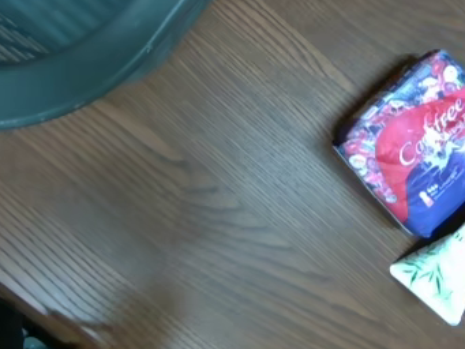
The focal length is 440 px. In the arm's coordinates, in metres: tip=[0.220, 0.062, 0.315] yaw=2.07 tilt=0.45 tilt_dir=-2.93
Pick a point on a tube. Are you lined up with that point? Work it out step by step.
Tube: pixel (439, 271)
Where the gripper would land: (199, 194)
Offset right in the picture ≈ 0.217 m
Offset up in the picture ≈ -0.068 m
Picture right, in the arm's axes = (cos(yaw), sin(yaw)) = (cos(2.07), sin(2.07)) = (-0.479, 0.878)
Picture up, in the arm's axes = (-sin(yaw), cos(yaw)) = (-0.878, -0.479)
Move = offset right · picture right + offset up · picture up = 0.217 · (-0.479, 0.878) + (-0.068) · (-0.878, -0.479) = (-0.044, 0.223) m
Goal = tip + move = (0.220, 0.062) + (-0.044, 0.223) = (0.176, 0.285) m
Length of the move = √((-0.044)² + 0.223²) = 0.227 m
Lined up (within 0.02 m)? 0.227 ≥ 0.02, so no
